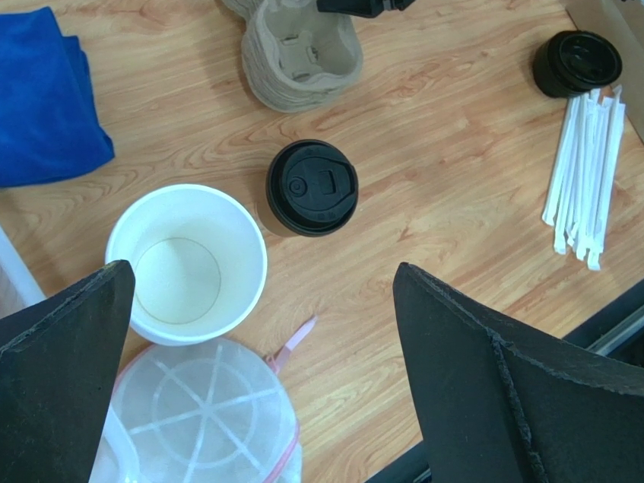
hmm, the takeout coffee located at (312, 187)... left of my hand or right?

Hmm, right.

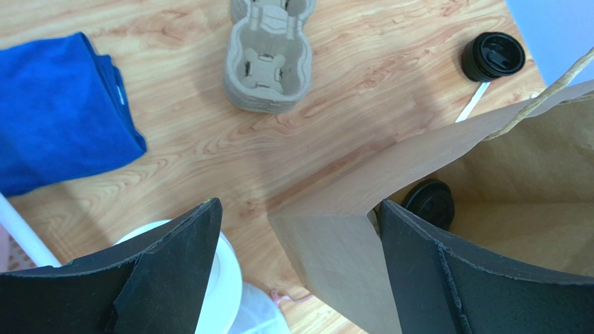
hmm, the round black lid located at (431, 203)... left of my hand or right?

Hmm, right.

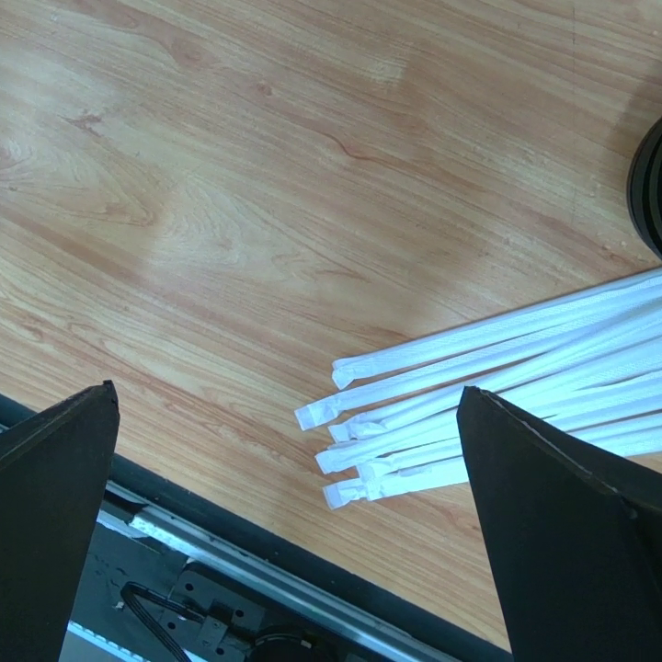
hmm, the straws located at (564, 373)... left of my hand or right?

Hmm, right.

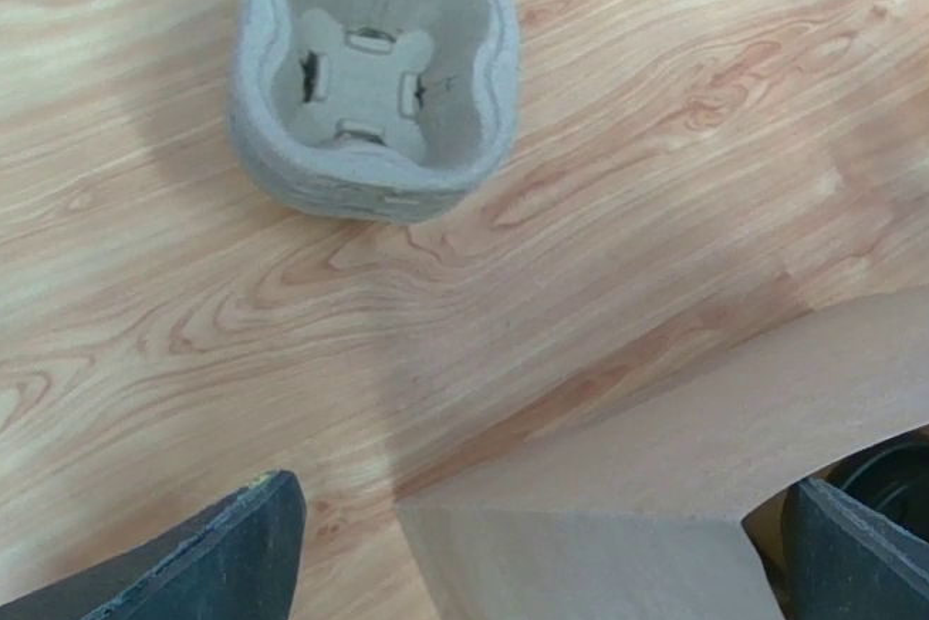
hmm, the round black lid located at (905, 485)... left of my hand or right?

Hmm, right.

